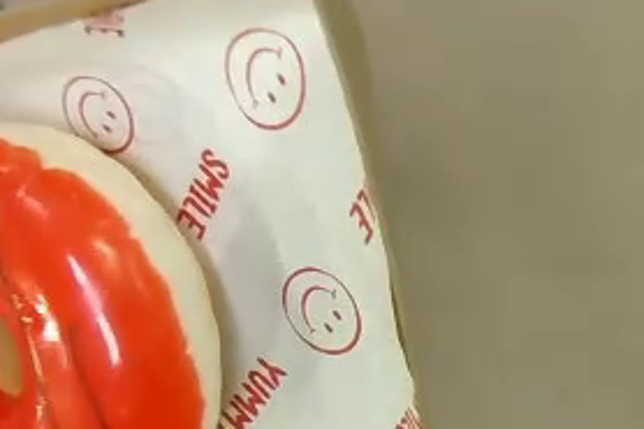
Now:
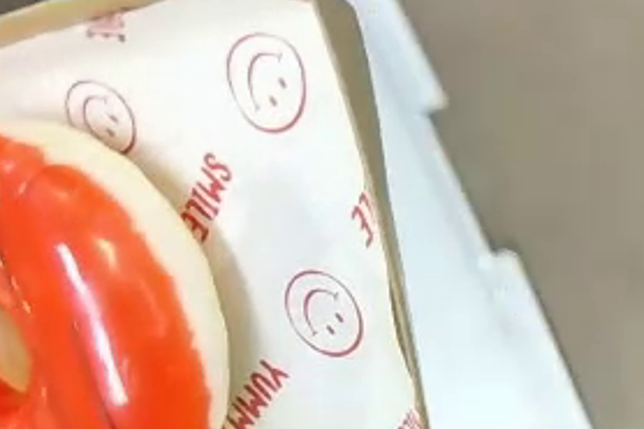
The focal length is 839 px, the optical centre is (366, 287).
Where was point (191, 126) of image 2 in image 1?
moved
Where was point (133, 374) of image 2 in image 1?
moved
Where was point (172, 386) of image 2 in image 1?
moved
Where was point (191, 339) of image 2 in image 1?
moved
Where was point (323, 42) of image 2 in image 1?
moved
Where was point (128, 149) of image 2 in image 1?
moved
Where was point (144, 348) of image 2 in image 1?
moved
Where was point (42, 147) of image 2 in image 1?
moved
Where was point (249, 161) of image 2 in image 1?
moved
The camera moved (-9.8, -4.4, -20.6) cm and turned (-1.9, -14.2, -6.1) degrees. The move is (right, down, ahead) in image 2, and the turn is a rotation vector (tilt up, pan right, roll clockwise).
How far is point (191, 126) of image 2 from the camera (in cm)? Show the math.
Match in image 1: it moved, so can't triangulate
Depth by eye: about 15.1 cm
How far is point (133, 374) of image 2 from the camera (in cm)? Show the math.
Match in image 1: it moved, so can't triangulate
Depth by eye: about 13.9 cm
